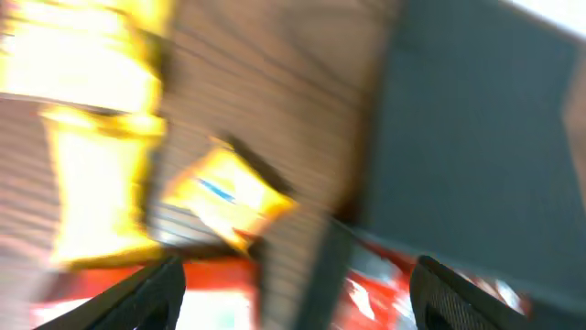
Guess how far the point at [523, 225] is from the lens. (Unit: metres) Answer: 0.222 m
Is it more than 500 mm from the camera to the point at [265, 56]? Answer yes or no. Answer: No
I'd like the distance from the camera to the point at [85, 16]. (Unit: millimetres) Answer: 201 mm
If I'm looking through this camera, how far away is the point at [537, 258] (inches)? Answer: 8.4 in
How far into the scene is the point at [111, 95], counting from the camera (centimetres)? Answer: 20.7 cm
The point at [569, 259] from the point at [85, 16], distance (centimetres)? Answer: 39.0 cm
